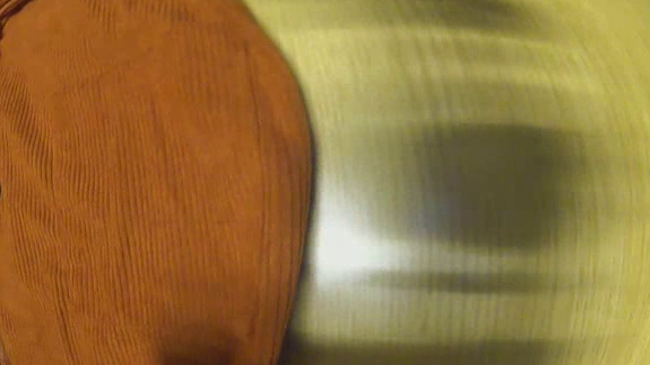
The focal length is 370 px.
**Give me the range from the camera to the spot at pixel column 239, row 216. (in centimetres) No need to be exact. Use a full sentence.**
The distance from the camera to the spot at pixel column 239, row 216 is 13 cm.

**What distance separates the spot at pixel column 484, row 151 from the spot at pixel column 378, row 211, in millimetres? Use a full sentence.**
The distance of the spot at pixel column 484, row 151 from the spot at pixel column 378, row 211 is about 49 mm.

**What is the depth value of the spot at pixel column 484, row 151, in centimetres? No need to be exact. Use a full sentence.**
The estimated depth of the spot at pixel column 484, row 151 from the camera is 13 cm.

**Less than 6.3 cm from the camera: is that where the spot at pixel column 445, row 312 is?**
Nope

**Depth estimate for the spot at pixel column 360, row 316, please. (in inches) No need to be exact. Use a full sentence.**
The spot at pixel column 360, row 316 lies at roughly 5 in from the camera.

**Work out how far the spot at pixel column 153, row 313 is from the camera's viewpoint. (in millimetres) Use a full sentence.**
The distance from the camera to the spot at pixel column 153, row 313 is 134 mm.

